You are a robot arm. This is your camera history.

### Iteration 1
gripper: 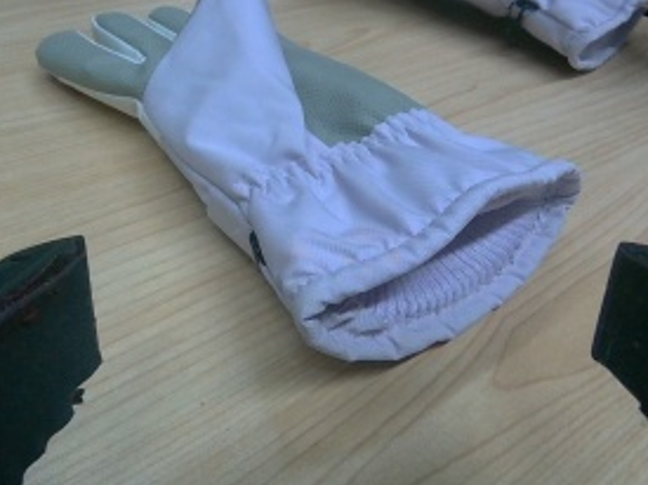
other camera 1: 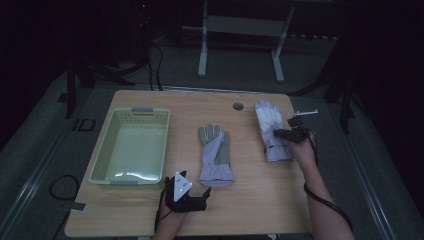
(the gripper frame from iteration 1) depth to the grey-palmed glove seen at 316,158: 16.6 cm

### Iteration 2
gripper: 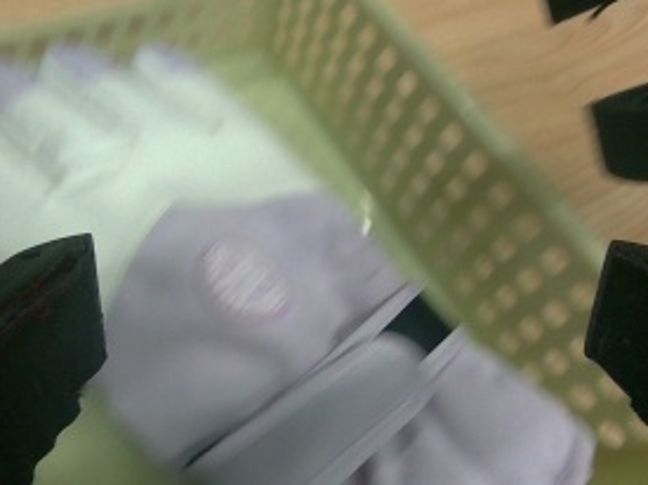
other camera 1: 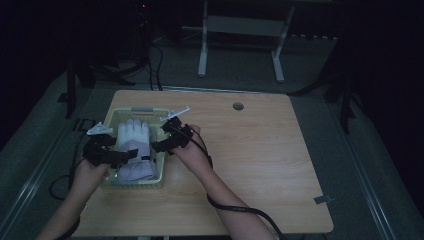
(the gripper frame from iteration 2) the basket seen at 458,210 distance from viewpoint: 21.2 cm
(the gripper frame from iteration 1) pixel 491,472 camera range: 12.9 cm
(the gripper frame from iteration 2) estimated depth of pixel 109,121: 17.2 cm
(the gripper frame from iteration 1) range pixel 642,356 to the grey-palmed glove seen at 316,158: 10.9 cm
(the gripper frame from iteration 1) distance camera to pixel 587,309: 17.3 cm
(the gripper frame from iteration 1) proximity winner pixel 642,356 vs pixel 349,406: pixel 642,356
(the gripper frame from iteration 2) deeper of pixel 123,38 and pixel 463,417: pixel 123,38
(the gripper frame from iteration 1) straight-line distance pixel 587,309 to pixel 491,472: 7.2 cm
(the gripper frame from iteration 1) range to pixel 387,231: 14.6 cm
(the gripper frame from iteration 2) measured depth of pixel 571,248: 17.4 cm
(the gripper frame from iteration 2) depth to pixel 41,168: 15.9 cm
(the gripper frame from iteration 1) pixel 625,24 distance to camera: 33.1 cm
